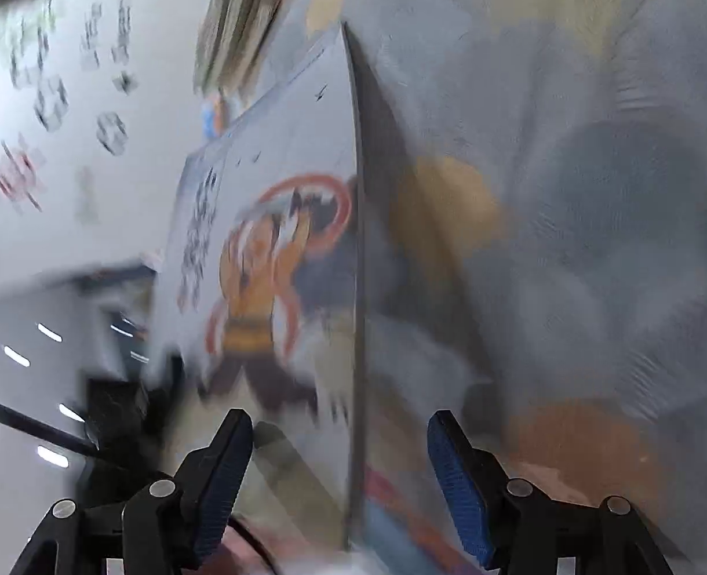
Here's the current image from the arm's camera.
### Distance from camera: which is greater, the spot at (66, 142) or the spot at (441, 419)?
The spot at (66, 142).

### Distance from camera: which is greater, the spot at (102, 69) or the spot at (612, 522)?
The spot at (102, 69).

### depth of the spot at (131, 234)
1.363 metres.

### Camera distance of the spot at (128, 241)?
1.366 metres.

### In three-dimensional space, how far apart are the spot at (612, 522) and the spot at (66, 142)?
1.854 metres.

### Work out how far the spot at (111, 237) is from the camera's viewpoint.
1.329 metres.

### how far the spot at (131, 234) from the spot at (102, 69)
0.837 metres.

